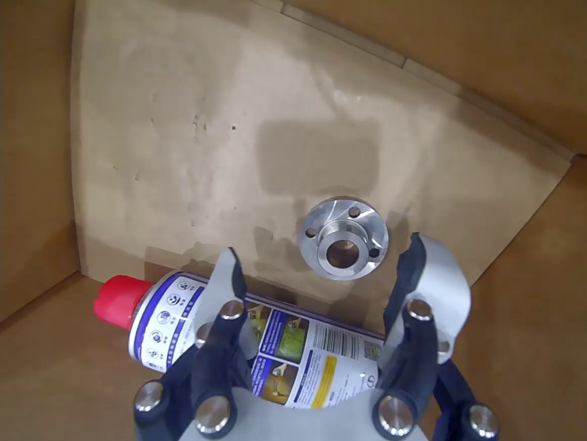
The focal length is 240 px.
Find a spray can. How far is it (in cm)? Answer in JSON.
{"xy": [313, 360], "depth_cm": 13.6}
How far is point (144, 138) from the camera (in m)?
0.138
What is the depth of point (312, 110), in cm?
12.5
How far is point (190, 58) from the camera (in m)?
0.117
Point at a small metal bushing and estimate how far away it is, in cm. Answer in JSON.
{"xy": [342, 240], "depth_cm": 14.6}
